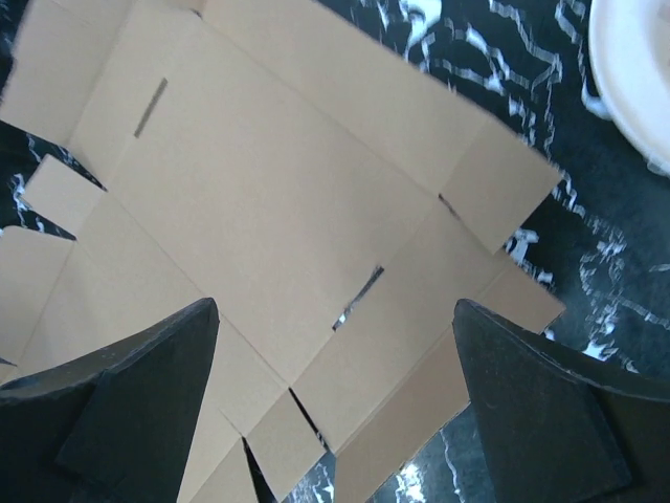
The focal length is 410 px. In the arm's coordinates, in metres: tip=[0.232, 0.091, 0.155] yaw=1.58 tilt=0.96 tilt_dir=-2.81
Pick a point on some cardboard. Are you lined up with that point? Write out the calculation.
Cardboard: at (268, 177)
Where the gripper would land if lowered straight down: (424, 287)
Error right in the image ≈ -0.119 m
Error up in the image ≈ 0.084 m
Image right, in the arm's axes = (cos(yaw), sin(yaw)) = (cos(1.58), sin(1.58)) = (-0.009, 1.000)
Image up, in the arm's axes = (-sin(yaw), cos(yaw)) = (-1.000, -0.009)
Move = error right × image right + error up × image up = -0.119 × (-0.009, 1.000) + 0.084 × (-1.000, -0.009) = (-0.083, -0.120) m
Goal = tip + move = (0.232, 0.091) + (-0.083, -0.120) = (0.149, -0.029) m
Distance to move = √((-0.083)² + (-0.120)²) = 0.146 m
Lined up (within 0.02 m)? 0.146 ≥ 0.02, so no
